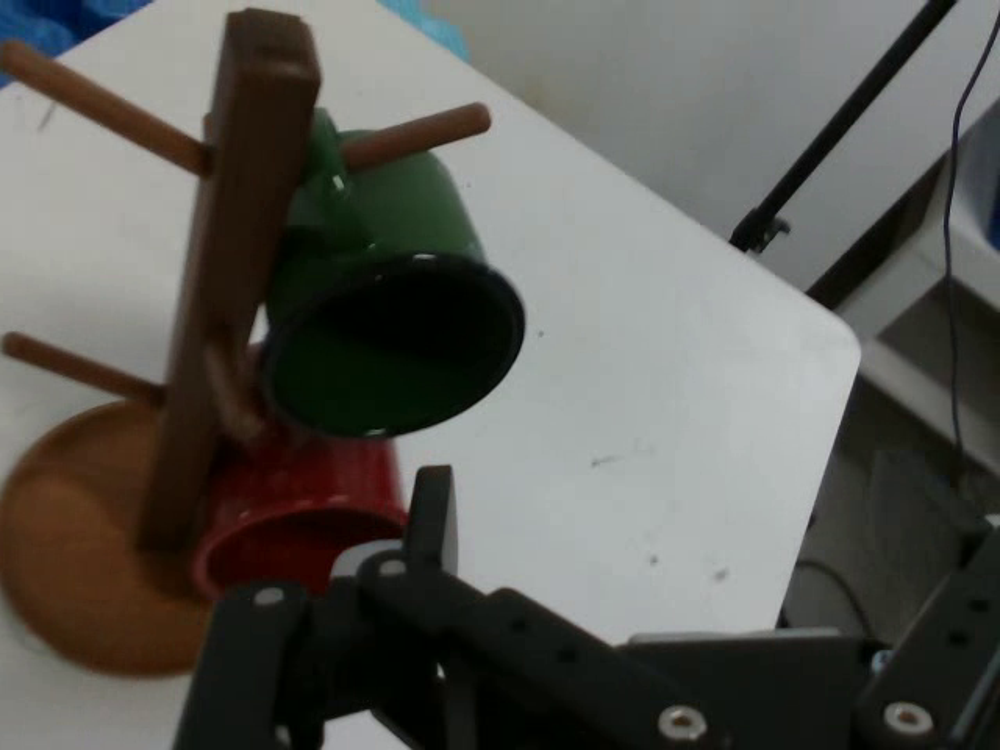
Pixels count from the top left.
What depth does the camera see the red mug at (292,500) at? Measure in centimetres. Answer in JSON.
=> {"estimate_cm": 37}
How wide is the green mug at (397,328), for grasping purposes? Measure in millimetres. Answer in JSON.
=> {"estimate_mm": 82}
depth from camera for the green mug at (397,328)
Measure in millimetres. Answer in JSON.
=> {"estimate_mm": 350}
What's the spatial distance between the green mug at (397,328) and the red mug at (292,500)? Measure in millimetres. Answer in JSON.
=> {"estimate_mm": 81}
